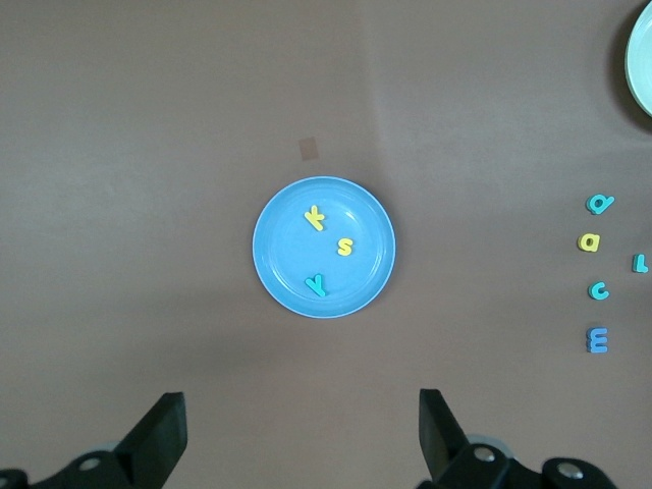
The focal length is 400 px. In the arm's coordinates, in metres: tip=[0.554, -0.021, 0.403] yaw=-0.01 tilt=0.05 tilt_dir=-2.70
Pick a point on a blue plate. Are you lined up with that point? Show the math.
Blue plate: pixel (324, 241)
Going straight down, the gripper lands at: (334, 261)
Error right in the picture ≈ -0.012 m
Error up in the picture ≈ 0.029 m
Picture right, in the arm's axes = (cos(yaw), sin(yaw)) = (cos(-0.01), sin(-0.01)) = (1.000, -0.010)
Picture up, in the arm's axes = (-sin(yaw), cos(yaw)) = (0.010, 1.000)
Move = error right × picture right + error up × picture up = -0.012 × (1.000, -0.010) + 0.029 × (0.010, 1.000) = (-0.012, 0.029) m
Goal = tip + move = (0.554, -0.021) + (-0.012, 0.029) = (0.542, 0.008) m
Distance to move = √((-0.012)² + 0.029²) = 0.031 m
Lined up (within 0.02 m)? 0.031 ≥ 0.02, so no
